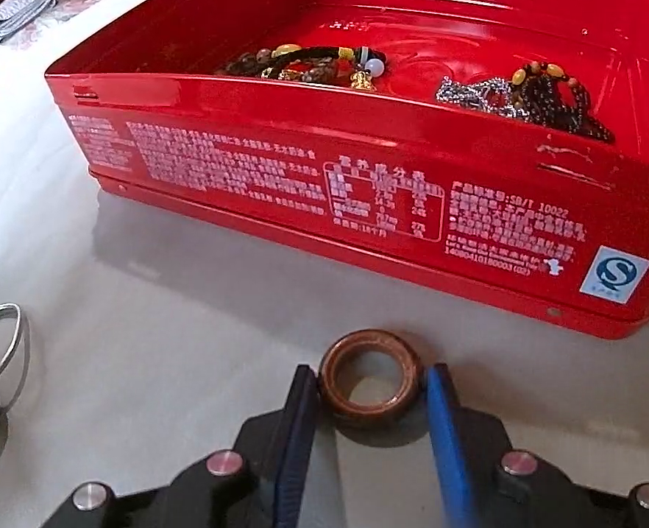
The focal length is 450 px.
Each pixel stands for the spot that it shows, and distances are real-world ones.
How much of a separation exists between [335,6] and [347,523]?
327mm

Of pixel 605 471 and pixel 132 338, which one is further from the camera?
pixel 132 338

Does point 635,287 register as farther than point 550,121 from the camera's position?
No

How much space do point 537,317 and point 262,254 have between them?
95 mm

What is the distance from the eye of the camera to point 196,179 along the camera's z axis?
15.4 centimetres

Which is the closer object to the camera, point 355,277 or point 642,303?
point 642,303

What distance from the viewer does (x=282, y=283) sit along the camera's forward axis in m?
0.150

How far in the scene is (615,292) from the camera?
4.07 inches

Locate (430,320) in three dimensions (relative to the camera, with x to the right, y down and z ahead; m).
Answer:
(0.032, 0.017, 0.133)

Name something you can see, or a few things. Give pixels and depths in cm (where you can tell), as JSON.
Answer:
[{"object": "silver chain", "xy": [474, 90]}, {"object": "open red tin", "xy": [445, 202], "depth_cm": 11.0}, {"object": "brown ring-shaped bangle", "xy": [370, 382]}]

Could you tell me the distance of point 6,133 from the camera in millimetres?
274

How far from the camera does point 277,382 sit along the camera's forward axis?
0.128m

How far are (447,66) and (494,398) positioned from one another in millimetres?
188

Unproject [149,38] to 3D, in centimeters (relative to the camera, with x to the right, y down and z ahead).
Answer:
(-9.4, -11.6, 20.2)

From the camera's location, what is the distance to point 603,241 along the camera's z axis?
0.308 ft

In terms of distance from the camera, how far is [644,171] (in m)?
0.075

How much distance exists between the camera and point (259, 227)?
157mm

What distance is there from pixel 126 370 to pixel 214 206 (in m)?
0.066
